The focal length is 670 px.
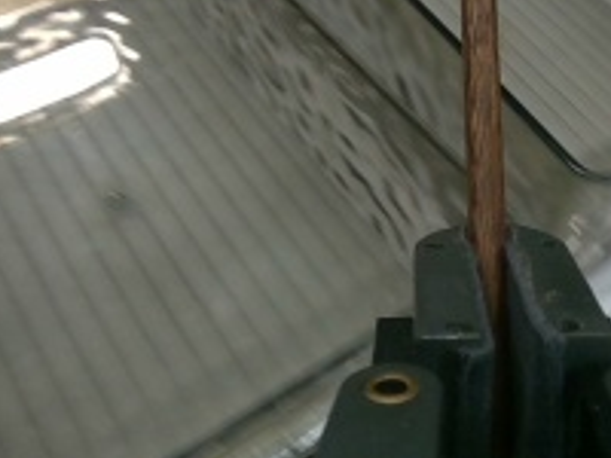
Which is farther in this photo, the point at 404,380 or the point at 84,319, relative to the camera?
the point at 84,319

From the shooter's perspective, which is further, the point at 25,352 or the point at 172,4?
the point at 172,4

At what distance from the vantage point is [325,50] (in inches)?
8.57

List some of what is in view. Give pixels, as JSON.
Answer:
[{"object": "upright chopstick", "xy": [481, 99]}]

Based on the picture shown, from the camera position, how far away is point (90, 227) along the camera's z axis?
0.266 metres

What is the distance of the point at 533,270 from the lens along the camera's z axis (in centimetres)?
8.8

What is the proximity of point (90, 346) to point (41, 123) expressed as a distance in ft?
0.353

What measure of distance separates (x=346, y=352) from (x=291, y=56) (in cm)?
10.7

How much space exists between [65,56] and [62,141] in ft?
0.167

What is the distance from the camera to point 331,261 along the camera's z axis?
0.250 metres

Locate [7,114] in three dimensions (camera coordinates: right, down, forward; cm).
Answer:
(-12.0, -4.7, 30.1)

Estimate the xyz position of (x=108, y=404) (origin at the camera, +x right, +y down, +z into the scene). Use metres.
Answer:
(-0.061, 0.056, 0.226)

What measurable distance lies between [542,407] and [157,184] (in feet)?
0.728

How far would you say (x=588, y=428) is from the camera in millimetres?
71

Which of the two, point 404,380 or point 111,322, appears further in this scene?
point 111,322

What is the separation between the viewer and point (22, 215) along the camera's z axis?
0.271m

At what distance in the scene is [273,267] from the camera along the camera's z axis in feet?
0.823

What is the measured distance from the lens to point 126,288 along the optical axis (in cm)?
25.0
